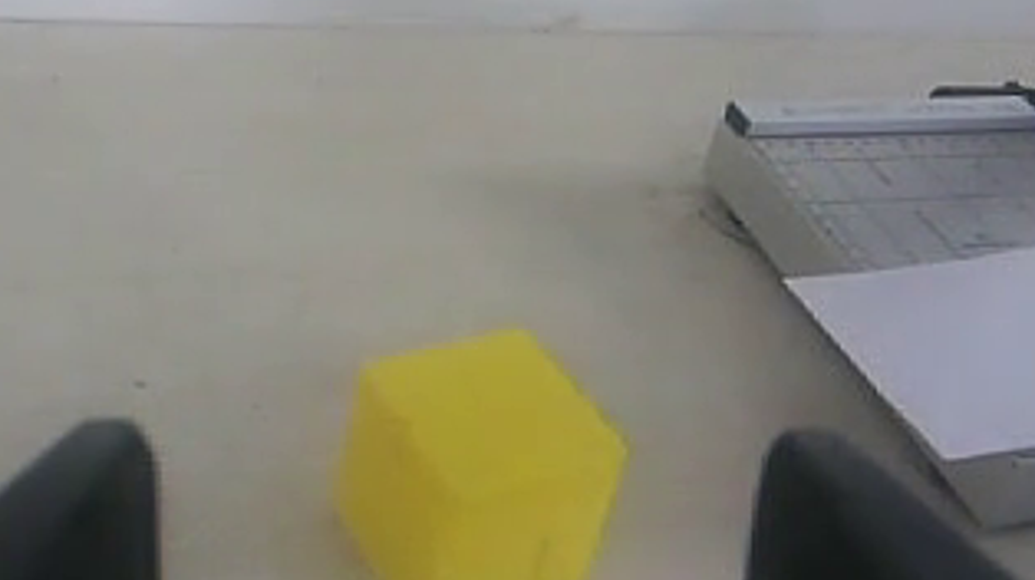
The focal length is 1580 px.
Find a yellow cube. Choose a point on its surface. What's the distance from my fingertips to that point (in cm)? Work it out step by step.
Where the fingertips would meet: at (458, 542), depth ~ 12.1 cm
Yellow cube: at (479, 472), depth ~ 45.6 cm
Ahead = object depth - fingertip depth = 45.6 - 12.1 = 33.5 cm
Right of the fingertips ~ 0.5 cm
Down from the fingertips ~ 5.8 cm
Total distance = sqrt(ahead**2 + right**2 + down**2) = sqrt(33.5**2 + 0.5**2 + 5.8**2) = 34.0 cm
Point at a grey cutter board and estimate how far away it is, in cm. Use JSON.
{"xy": [838, 186], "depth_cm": 67.8}
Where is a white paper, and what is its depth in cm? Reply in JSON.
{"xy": [1006, 350], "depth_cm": 59.8}
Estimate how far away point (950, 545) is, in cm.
9.6
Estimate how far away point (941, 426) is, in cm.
55.0
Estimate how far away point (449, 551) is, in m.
0.457
